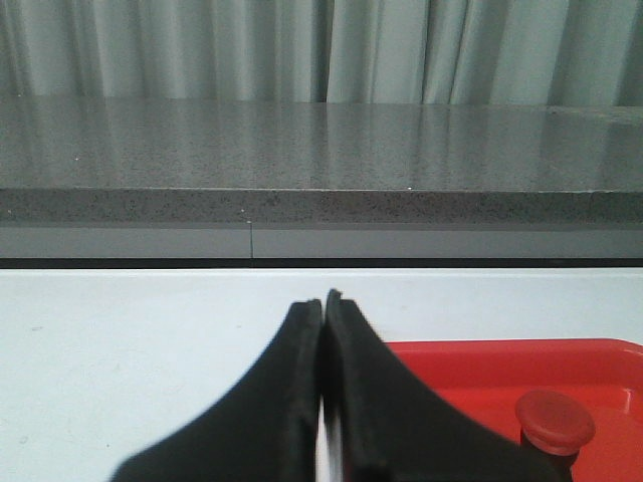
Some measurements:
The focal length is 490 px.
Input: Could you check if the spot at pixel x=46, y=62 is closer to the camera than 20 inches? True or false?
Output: False.
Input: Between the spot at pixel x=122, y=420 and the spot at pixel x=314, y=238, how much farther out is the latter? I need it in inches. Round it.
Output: 8 inches farther.
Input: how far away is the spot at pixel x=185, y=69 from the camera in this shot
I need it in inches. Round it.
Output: I'd estimate 43 inches.
